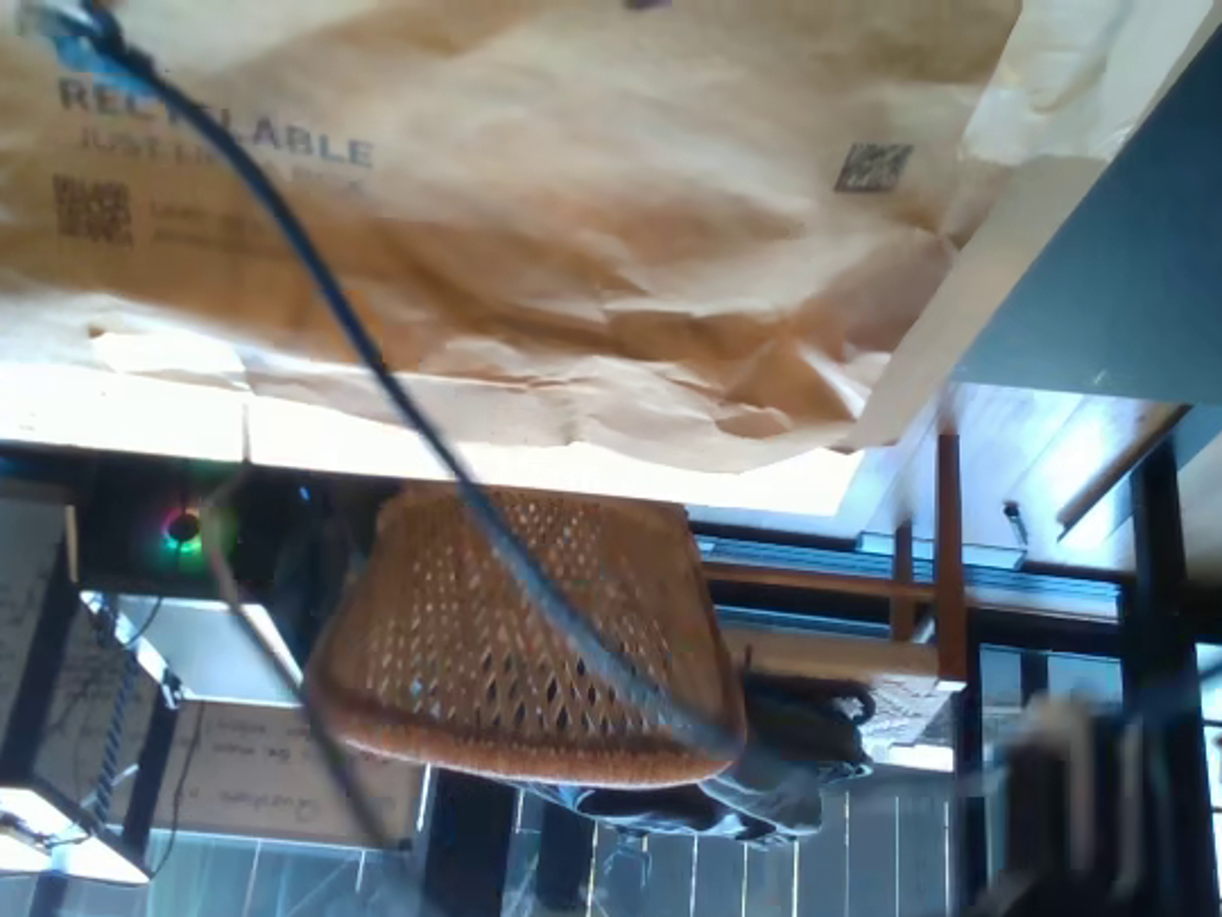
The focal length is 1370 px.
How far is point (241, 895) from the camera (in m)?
2.95
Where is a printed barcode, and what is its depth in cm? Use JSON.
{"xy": [93, 209], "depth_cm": 44.3}
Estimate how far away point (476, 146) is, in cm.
40.5
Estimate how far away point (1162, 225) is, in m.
0.44
